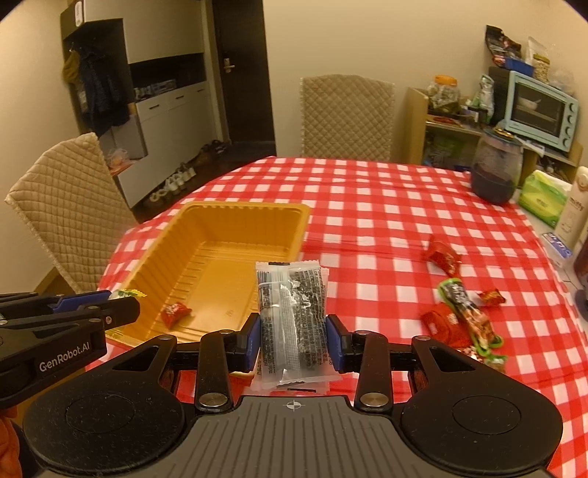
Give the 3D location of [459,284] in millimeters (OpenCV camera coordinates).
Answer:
(219, 39, 315)

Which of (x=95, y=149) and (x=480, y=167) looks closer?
(x=480, y=167)

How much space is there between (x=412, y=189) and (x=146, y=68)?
250.2 cm

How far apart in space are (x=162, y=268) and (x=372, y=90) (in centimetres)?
113.3

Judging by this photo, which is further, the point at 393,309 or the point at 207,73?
the point at 207,73

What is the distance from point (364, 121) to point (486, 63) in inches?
31.53

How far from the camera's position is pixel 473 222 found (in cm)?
46.0

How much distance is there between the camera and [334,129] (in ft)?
3.80

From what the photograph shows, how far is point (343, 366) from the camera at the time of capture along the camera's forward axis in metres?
0.09

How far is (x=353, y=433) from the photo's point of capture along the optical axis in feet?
0.15

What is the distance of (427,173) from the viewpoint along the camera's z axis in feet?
2.06

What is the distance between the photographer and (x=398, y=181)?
59.6cm

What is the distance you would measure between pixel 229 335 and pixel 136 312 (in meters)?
0.12

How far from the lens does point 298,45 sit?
111.3cm

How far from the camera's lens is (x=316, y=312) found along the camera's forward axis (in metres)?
0.14

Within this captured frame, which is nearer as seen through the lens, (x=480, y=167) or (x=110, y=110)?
(x=480, y=167)

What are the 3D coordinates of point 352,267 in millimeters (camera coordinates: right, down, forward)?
(85, 20, 389)

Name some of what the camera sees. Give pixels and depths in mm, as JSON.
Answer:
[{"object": "tray", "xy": [235, 213], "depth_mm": 421}, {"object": "red checked tablecloth", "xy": [368, 221], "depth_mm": 479}, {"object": "red candy", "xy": [175, 313], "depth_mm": 325}, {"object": "dark jar", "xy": [496, 173], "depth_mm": 465}]
